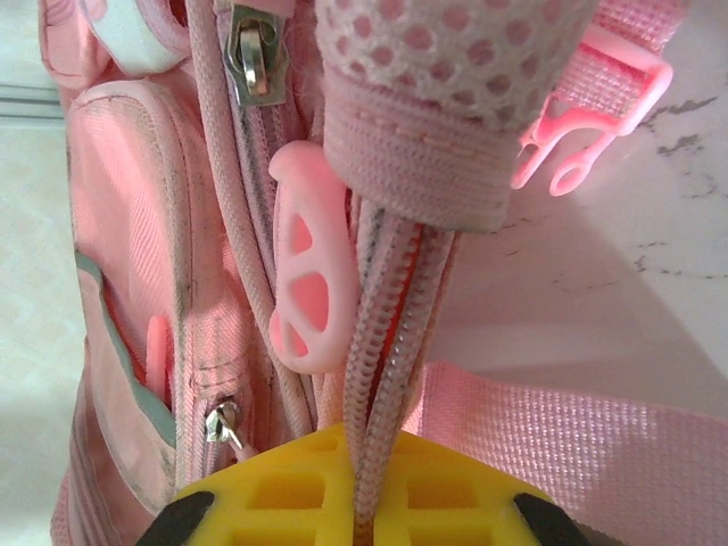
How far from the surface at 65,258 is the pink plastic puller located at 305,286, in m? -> approx. 0.600 meters
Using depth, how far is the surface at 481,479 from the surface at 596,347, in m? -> approx. 0.055 meters
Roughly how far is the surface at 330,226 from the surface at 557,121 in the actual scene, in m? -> approx. 0.060 meters
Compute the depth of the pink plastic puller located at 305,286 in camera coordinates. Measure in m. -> approx. 0.072 meters
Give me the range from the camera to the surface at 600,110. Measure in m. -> approx. 0.088 meters
